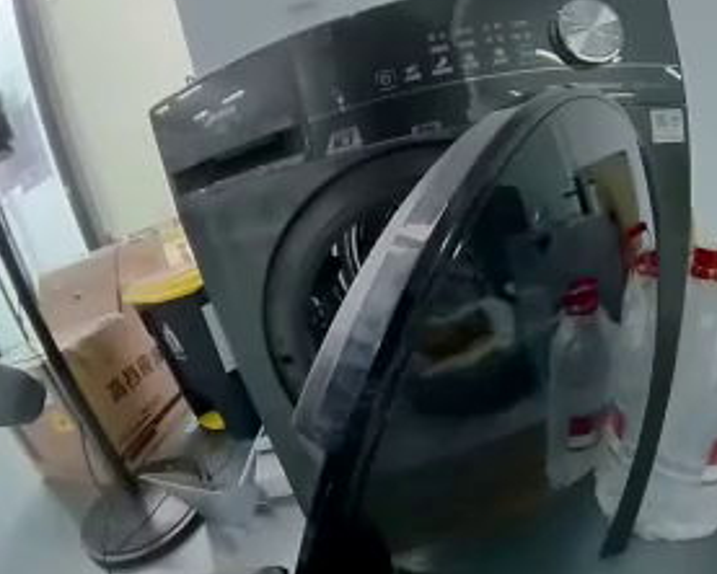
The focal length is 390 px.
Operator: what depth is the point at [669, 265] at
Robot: 38.9 cm
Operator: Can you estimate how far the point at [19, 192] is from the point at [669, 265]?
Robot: 276.8 cm
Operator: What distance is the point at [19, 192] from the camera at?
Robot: 184.7 cm
